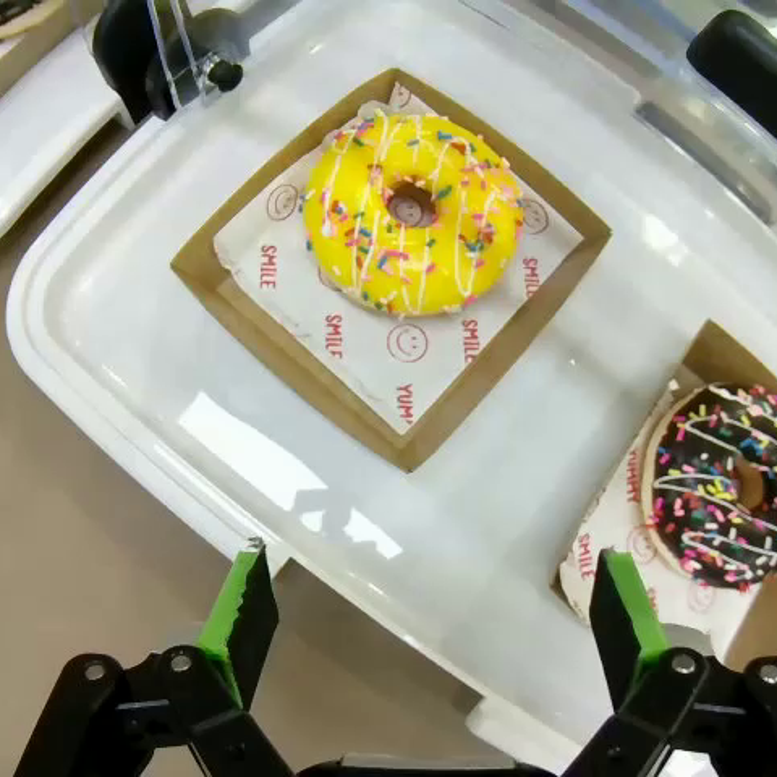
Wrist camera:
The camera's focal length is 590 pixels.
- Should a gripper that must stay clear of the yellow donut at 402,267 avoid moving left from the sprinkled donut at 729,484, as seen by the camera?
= yes
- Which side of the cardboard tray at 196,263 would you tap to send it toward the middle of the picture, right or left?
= left
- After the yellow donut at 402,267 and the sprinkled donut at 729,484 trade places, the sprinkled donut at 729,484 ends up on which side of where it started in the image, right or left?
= left
